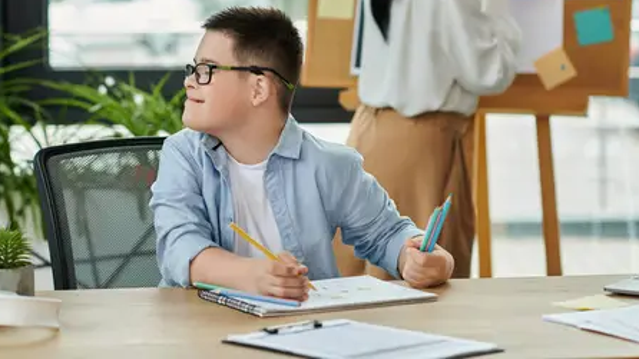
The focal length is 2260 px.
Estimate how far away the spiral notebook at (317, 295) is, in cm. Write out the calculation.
Opposite edges: (209, 301), (424, 291)
Physical size ~ 35.9 cm
Apparent size = sqrt((424 - 209)**2 + (301 - 291)**2) = 215 px
Depth = focal length * physical size / apparent size = 2260 * 35.9 / 215 = 377.4 cm
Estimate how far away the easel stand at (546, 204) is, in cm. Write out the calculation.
Opposite edges: (481, 111), (490, 277)
Physical size ~ 39.9 cm
Apparent size = sqrt((490 - 481)**2 + (277 - 111)**2) = 166 px
Depth = focal length * physical size / apparent size = 2260 * 39.9 / 166 = 543.2 cm
